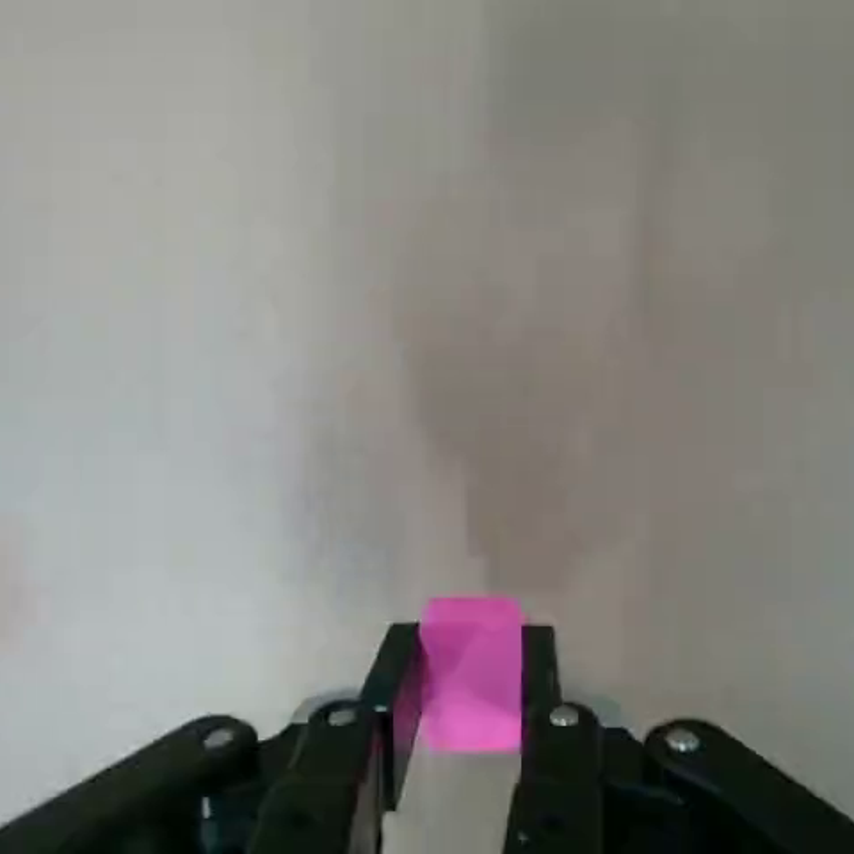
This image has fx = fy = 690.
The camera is 18 centimetres above the table.
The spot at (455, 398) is 0 centimetres above the table.
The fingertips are 4 centimetres off the table.
